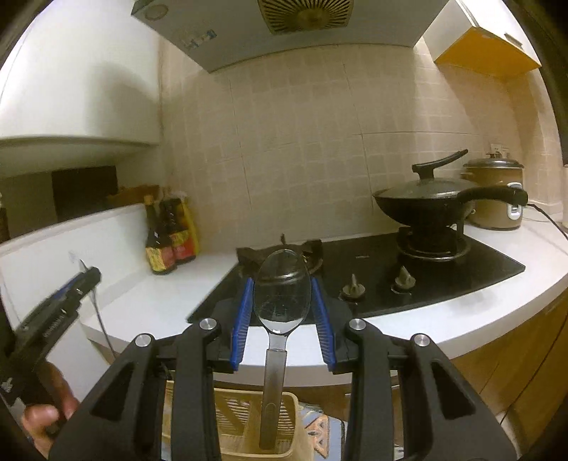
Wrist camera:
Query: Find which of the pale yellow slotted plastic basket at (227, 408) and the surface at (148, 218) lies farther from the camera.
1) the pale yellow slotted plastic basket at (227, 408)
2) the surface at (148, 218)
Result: 2)
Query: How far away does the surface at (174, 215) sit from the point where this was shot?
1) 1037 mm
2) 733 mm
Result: 2)
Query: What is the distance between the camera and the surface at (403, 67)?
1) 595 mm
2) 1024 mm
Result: 1)
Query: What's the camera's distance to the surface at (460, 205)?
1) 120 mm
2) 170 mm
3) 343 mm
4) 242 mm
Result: 3)
